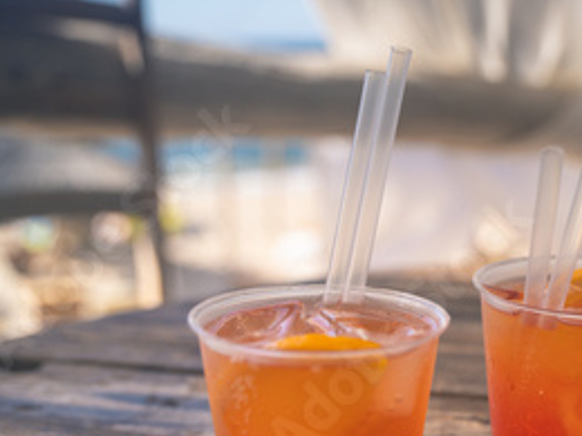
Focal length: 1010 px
Of the two, the spot at pixel x=388, y=3 and the plastic cup at x=318, y=430, the one nearest the camera is the plastic cup at x=318, y=430.
The camera is separated from the white drinking straw at x=377, y=173 by 0.351 m.
By my estimate, the spot at pixel x=274, y=399 is 0.306 m from the camera.
The spot at pixel x=352, y=425 has a depth from the camera of 0.312 m.
The Euclidean distance from the white drinking straw at x=377, y=173 to the plastic cup at x=318, y=430 measures 0.096 m.
The distance from the spot at pixel x=388, y=3 to the spot at pixel x=352, y=425 is 1.051 m.
Along the camera's viewing axis, the spot at pixel x=285, y=414 is 0.307 m out.
The segment joining the spot at pixel x=274, y=399 and the spot at pixel x=285, y=414 has a length of 0.006 m.
